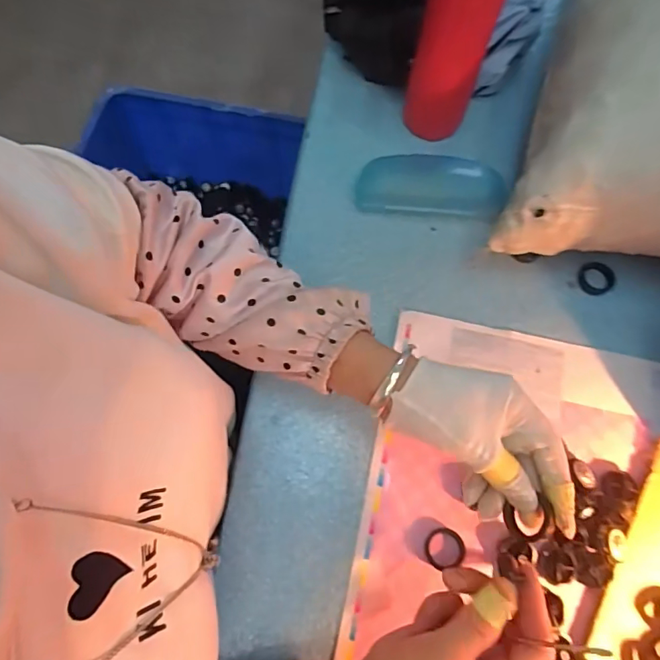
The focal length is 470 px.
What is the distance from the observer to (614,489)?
1.321 ft

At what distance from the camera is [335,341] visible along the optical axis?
0.333 metres

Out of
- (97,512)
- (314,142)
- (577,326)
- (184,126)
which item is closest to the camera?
(97,512)

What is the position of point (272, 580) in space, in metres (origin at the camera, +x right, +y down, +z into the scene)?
(-0.048, 0.208, 0.393)

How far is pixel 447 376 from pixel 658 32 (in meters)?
0.309

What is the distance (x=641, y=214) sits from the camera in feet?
1.268

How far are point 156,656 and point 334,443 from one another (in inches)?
8.64

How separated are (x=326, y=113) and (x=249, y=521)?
0.440 m

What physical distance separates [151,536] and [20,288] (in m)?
0.144

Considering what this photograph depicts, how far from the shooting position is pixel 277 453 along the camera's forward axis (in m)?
0.424

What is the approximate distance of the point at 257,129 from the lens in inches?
41.81

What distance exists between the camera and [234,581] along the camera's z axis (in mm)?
390

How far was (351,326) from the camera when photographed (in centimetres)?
33.6

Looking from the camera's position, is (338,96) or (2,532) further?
(338,96)

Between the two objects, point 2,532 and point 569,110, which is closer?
point 2,532

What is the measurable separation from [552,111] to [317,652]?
50.0 centimetres

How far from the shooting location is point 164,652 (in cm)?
24.4

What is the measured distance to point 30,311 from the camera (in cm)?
19.3

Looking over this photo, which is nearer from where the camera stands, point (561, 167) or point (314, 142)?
point (561, 167)

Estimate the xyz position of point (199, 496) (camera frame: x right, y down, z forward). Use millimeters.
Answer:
(-82, 104, 296)

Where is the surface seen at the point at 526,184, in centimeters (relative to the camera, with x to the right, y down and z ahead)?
(17.2, -12.7, 41.3)

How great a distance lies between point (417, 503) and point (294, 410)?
0.444ft

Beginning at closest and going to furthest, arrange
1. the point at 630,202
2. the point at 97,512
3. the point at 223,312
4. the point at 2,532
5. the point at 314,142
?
the point at 2,532, the point at 97,512, the point at 223,312, the point at 630,202, the point at 314,142
